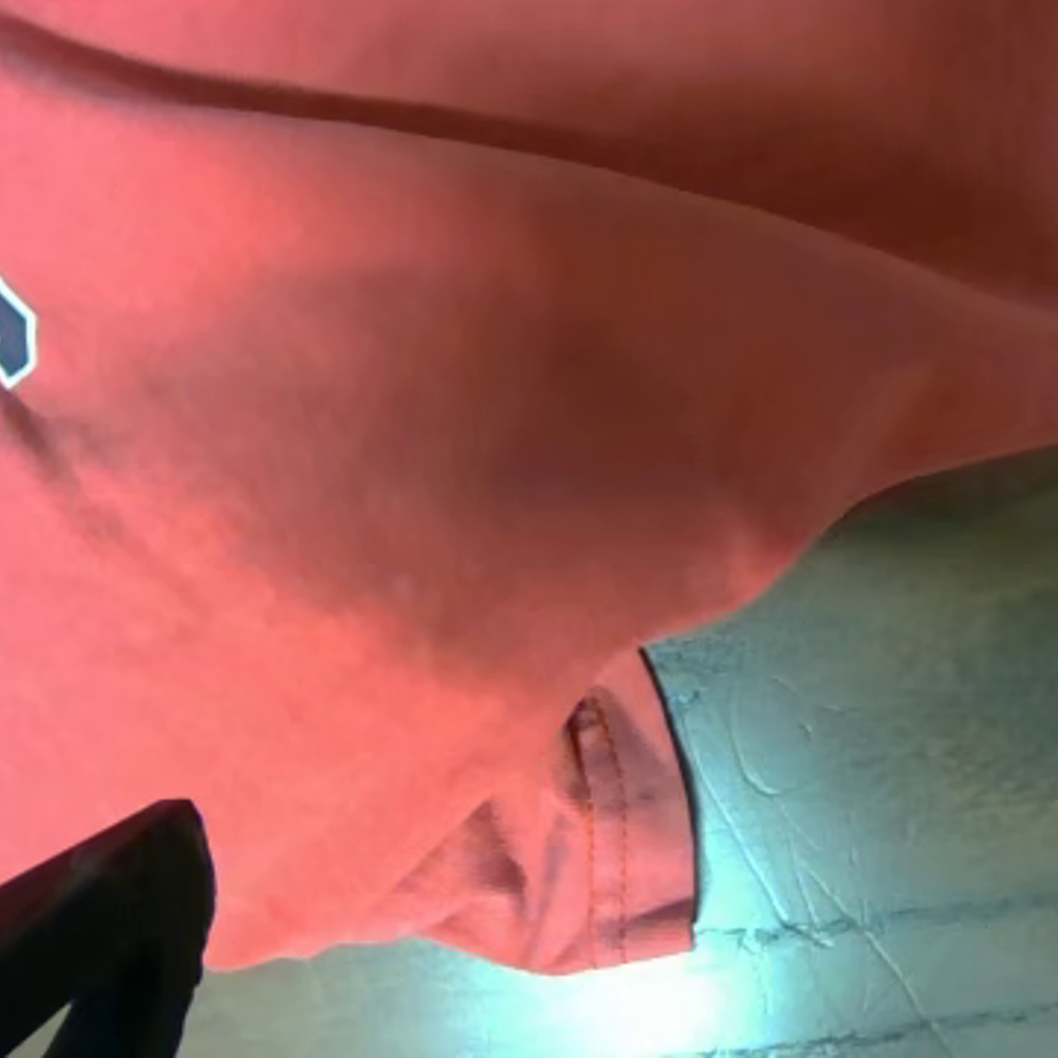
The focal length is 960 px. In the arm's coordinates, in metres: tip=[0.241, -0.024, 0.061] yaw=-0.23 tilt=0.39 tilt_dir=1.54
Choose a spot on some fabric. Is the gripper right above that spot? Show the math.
Fabric: at (415, 321)
Spot straight below the gripper: (705, 702)
Offset right in the picture ≈ -0.052 m
Offset up in the picture ≈ 0.067 m
Picture right, in the arm's axes = (cos(yaw), sin(yaw)) = (cos(-0.23), sin(-0.23)) = (0.974, -0.228)
Picture up, in the arm's axes = (-sin(yaw), cos(yaw)) = (0.228, 0.974)
Move = offset right * picture right + offset up * picture up = -0.052 * (0.974, -0.228) + 0.067 * (0.228, 0.974) = (-0.035, 0.077) m
Goal = tip + move = (0.241, -0.024) + (-0.035, 0.077) = (0.206, 0.053) m
Distance to move = sqrt((-0.035)^2 + 0.077^2) = 0.085 m
Lined up (within 0.02 m)? 0.085 >= 0.02, so no
